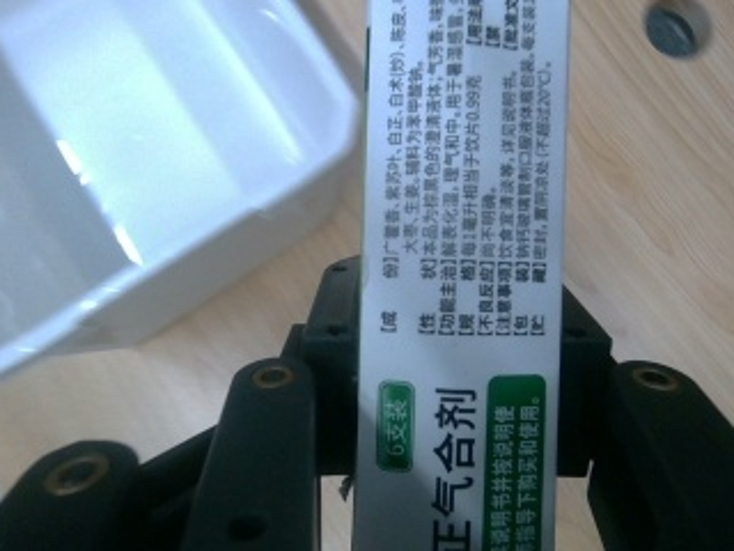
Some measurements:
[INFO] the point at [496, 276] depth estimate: 7.2cm
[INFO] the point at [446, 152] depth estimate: 7.3cm
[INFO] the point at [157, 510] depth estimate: 6.4cm
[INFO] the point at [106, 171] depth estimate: 31.1cm
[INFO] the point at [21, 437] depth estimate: 29.1cm
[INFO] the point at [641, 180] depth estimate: 32.3cm
